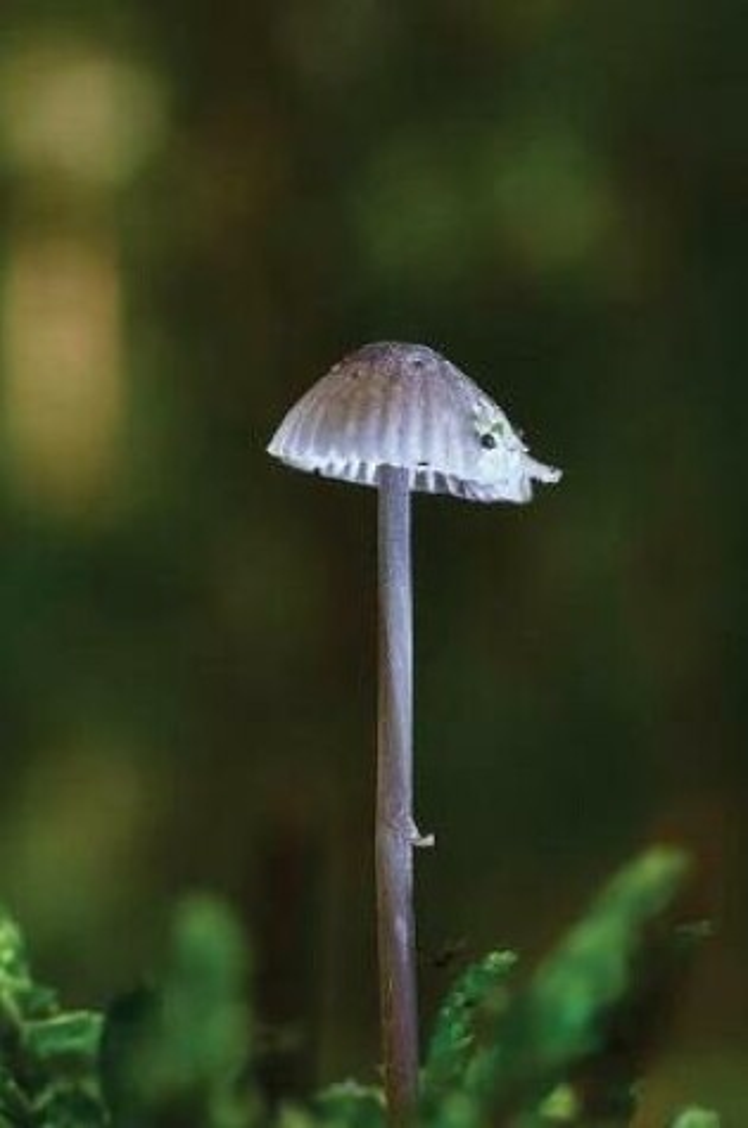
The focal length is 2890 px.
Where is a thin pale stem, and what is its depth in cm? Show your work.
Pixel: (395, 796)
Edges: (395, 469), (400, 1119)
Size in the image = sqrt((400 - 395)^2 + (1119 - 469)^2) = 650 px
Real size: about 3.4 cm
Depth = focal length * real size / size in the image = 2890 * 3.4 / 650 = 15.1 cm
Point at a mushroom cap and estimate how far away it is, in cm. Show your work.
Pixel: (407, 428)
Edges: (295, 404), (559, 471)
Size in the image = sqrt((559 - 295)^2 + (471 - 404)^2) = 272 px
Real size: about 1.5 cm
Depth = focal length * real size / size in the image = 2890 * 1.5 / 272 = 15.9 cm
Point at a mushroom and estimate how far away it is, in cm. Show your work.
Pixel: (404, 457)
Edges: (397, 1119), (404, 350)
Size in the image = sqrt((404 - 397)^2 + (1119 - 350)^2) = 769 px
Real size: about 4.1 cm
Depth = focal length * real size / size in the image = 2890 * 4.1 / 769 = 15.4 cm
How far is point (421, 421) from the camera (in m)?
0.155
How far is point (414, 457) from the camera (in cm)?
15.3
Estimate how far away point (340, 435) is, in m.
0.156
